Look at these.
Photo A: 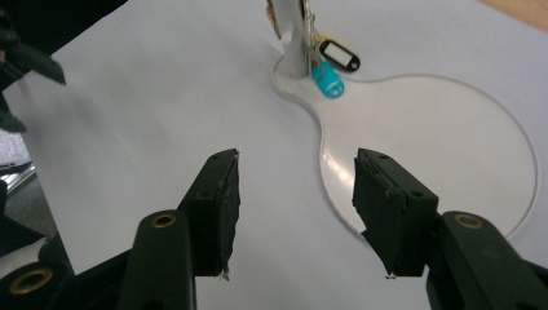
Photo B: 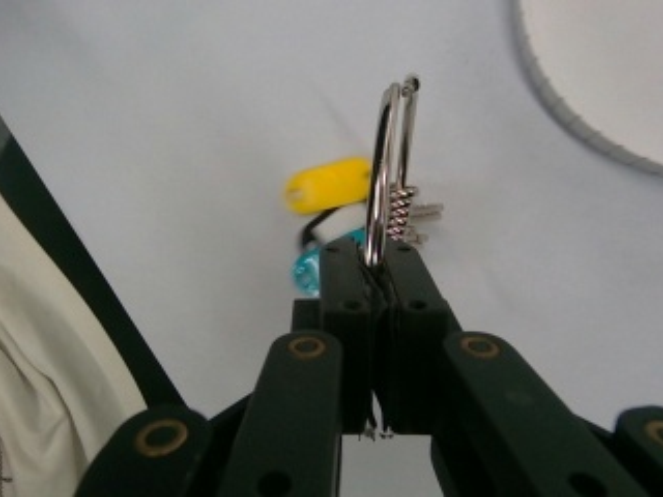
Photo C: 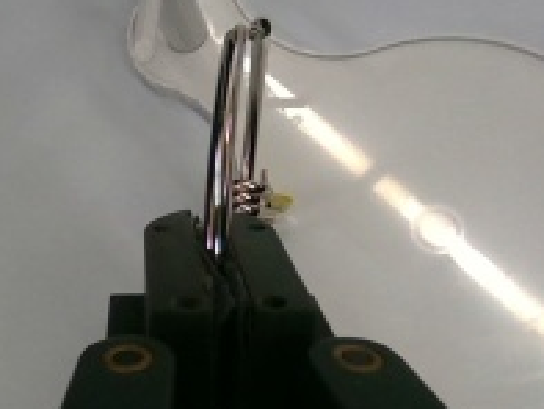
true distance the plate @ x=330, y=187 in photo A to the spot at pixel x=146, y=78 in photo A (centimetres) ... 27.2
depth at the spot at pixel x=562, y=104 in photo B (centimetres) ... 18.8
